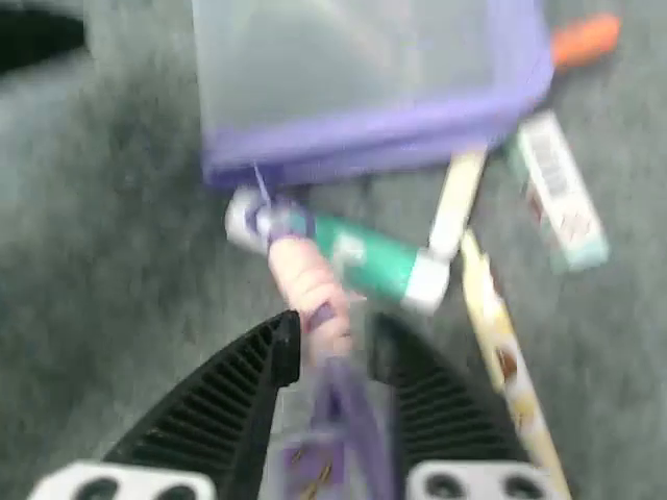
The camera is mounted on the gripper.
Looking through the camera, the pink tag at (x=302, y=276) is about 14 centimetres away.
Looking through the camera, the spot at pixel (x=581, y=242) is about 18 centimetres away.
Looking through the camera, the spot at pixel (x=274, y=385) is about 11 centimetres away.
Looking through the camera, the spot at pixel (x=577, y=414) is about 18 centimetres away.
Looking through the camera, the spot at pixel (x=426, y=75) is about 20 centimetres away.
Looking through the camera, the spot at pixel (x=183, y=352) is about 18 centimetres away.
